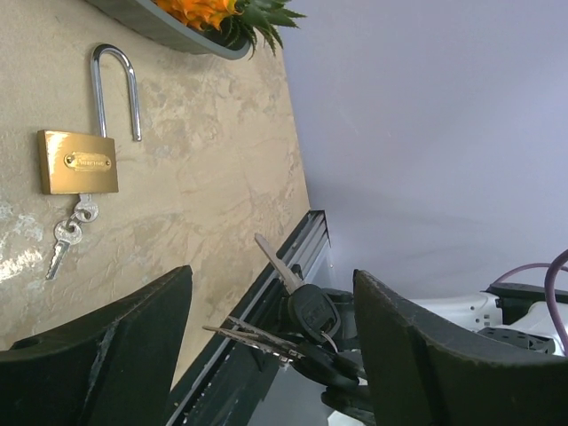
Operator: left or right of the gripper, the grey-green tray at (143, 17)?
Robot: Left.
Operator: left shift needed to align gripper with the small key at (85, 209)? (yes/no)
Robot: Yes.
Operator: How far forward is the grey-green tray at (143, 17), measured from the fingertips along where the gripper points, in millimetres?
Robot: 223 millimetres.
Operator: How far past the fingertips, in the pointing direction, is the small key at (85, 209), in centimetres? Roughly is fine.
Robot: 10 centimetres.
